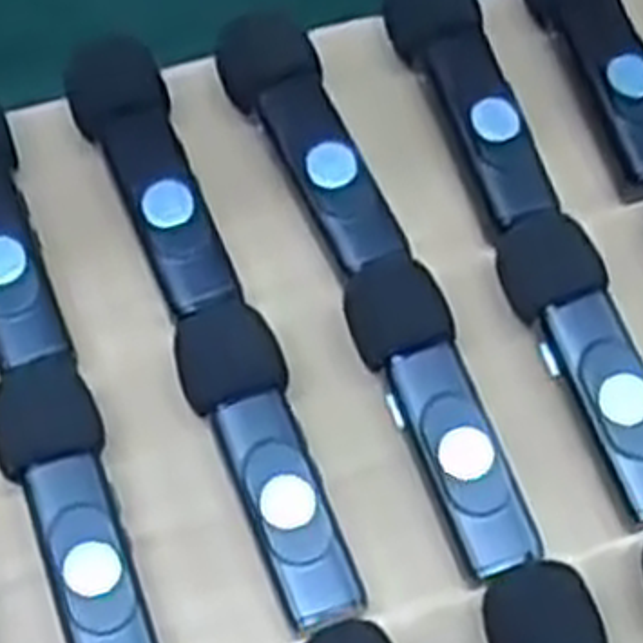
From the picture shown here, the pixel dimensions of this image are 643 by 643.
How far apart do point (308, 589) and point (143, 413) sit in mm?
51

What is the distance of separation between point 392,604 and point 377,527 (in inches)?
0.59

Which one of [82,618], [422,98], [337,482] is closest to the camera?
[82,618]

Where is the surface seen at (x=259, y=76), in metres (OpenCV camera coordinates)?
(-0.013, -0.050, 0.298)

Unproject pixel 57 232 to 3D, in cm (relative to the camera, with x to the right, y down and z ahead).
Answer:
(-5.4, -1.8, 29.3)

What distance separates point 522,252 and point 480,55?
0.152ft

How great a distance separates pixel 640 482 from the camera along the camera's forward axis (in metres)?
0.265

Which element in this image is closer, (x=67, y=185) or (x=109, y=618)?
(x=109, y=618)

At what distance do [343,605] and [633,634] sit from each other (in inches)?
2.19

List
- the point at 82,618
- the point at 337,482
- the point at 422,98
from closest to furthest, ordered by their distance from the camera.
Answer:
the point at 82,618, the point at 337,482, the point at 422,98

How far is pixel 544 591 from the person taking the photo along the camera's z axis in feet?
0.843

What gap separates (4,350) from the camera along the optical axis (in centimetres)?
27.4

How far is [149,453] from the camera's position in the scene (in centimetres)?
27.9

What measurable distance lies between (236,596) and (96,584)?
30mm

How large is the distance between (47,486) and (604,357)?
0.107m

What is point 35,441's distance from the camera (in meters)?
0.265

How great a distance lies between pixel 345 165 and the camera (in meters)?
0.288

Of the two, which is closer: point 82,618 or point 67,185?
point 82,618

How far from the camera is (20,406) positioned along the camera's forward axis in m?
0.268

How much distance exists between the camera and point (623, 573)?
269 mm

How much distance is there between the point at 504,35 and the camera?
0.317 meters

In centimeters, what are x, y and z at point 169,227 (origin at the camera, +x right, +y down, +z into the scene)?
(-3.0, -1.8, 28.2)
